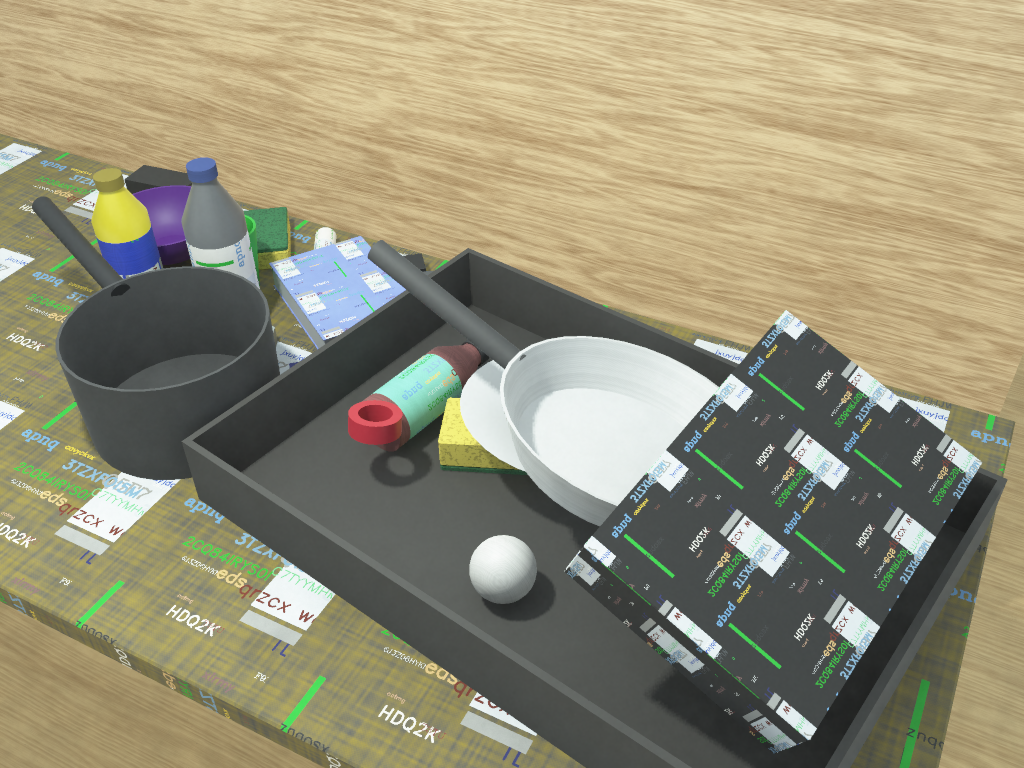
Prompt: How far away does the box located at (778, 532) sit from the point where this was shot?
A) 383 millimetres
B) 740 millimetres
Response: B

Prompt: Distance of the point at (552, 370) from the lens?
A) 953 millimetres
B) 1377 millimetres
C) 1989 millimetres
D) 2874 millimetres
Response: A

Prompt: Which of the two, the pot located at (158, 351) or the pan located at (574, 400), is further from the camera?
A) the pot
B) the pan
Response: A

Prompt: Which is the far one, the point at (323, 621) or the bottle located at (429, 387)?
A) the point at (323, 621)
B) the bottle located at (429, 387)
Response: B

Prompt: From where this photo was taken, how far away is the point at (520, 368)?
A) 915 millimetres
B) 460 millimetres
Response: A

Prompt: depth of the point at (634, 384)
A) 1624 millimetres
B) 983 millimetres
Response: B

